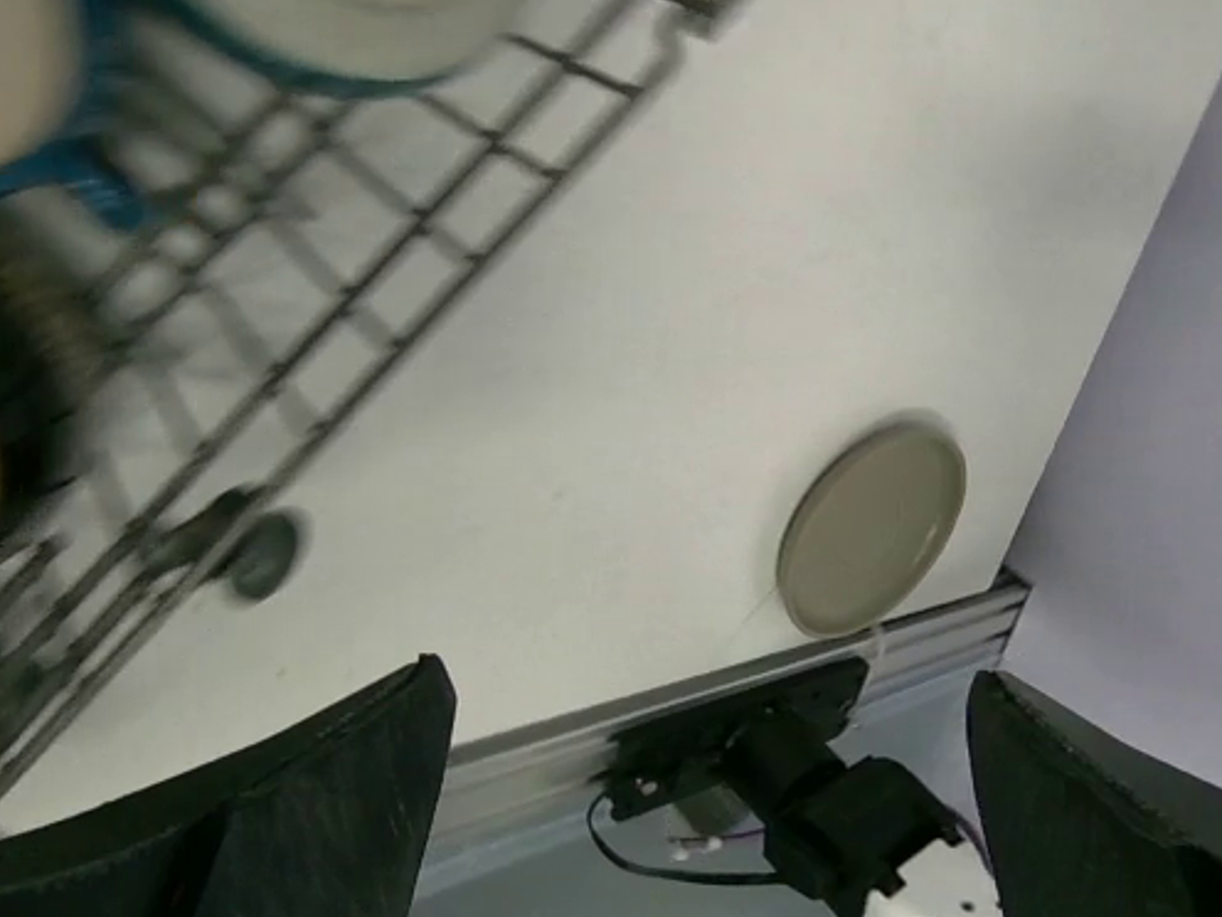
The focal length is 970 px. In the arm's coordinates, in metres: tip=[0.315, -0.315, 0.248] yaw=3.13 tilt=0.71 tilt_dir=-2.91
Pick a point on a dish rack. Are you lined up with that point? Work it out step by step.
Dish rack: pixel (323, 230)
Spot straight below the gripper: (231, 229)
Gap right in the image ≈ 0.026 m
Gap up in the image ≈ -0.008 m
Image right, in the arm's axes = (cos(yaw), sin(yaw)) = (cos(3.13), sin(3.13)) = (-1.000, 0.012)
Image up, in the arm's axes = (-sin(yaw), cos(yaw)) = (-0.012, -1.000)
Move = gap right × image right + gap up × image up = 0.026 × (-1.000, 0.012) + (-0.008) × (-0.012, -1.000) = (-0.026, 0.008) m
New position = tip + move = (0.315, -0.315) + (-0.026, 0.008) = (0.289, -0.307) m
Distance to move = √((-0.026)² + 0.008²) = 0.027 m
Lined up (within 0.02 m)? 0.027 ≥ 0.02, so no
